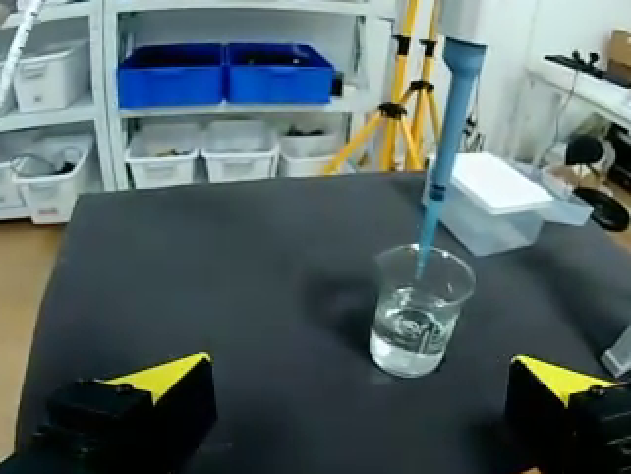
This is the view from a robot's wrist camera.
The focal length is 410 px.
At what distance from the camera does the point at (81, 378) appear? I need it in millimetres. 260 mm.
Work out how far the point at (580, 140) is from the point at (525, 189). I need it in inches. 57.0 in.
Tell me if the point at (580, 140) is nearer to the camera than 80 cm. No.
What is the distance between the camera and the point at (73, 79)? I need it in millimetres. 1411 mm.
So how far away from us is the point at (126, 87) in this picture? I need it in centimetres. 137.5 cm.
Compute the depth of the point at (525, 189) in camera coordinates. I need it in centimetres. 42.8 cm.
